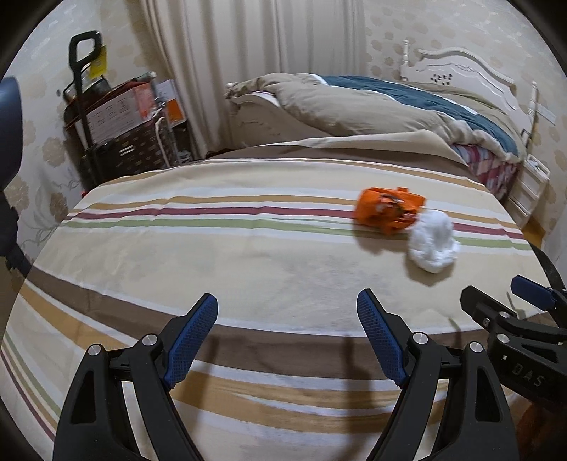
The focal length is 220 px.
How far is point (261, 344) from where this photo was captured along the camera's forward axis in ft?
0.409

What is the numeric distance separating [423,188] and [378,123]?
206 mm

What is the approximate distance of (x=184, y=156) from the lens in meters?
1.518

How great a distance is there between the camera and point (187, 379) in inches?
4.16

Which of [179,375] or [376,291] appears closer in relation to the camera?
[179,375]

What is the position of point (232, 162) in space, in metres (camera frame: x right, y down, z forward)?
(-0.076, -0.111, 0.298)

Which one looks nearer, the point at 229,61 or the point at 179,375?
the point at 179,375

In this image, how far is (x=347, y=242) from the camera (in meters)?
0.180

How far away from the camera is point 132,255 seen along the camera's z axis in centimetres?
18.3

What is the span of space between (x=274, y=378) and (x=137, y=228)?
0.718 ft

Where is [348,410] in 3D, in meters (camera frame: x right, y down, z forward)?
(0.036, 0.097, 0.090)

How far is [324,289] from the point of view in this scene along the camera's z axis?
150 mm

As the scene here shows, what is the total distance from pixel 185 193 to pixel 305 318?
21.2 centimetres

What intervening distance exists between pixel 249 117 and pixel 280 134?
47.4 cm

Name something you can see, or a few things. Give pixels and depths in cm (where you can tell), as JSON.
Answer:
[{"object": "crumpled orange wrapper", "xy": [388, 213], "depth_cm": 16.3}, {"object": "white wad", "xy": [433, 241], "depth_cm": 13.9}, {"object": "striped cloth", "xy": [212, 255], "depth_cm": 17.9}, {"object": "bed", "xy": [407, 103]}]

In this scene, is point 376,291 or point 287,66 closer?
point 376,291

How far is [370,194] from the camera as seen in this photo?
0.562 ft

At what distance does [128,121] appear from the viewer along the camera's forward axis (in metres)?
0.644
